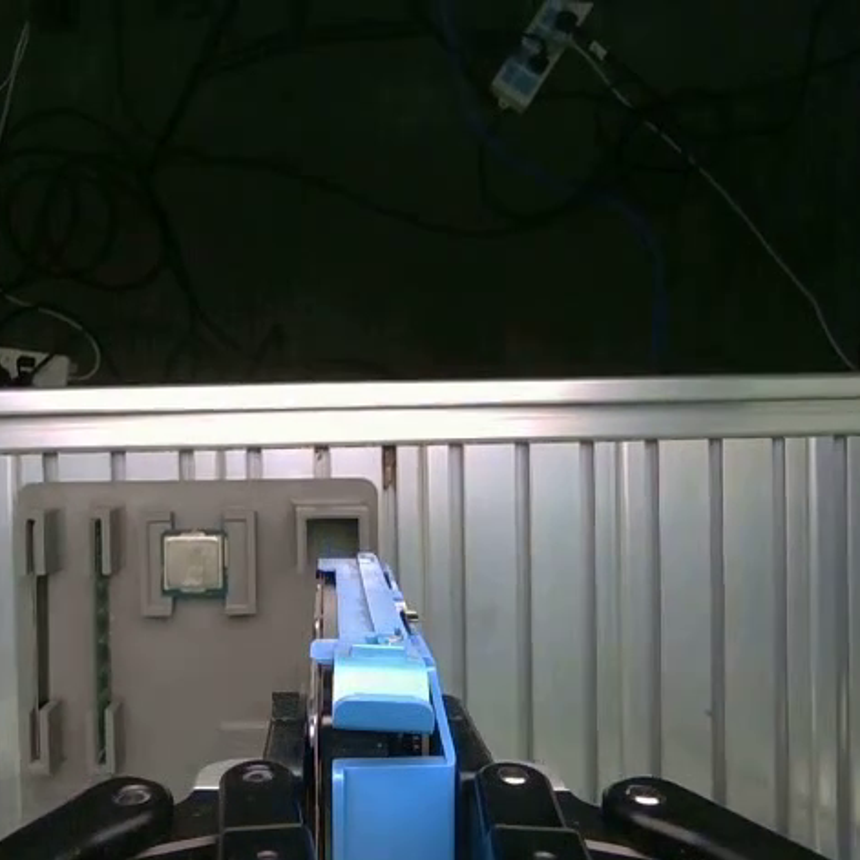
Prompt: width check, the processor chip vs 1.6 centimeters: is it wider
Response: yes

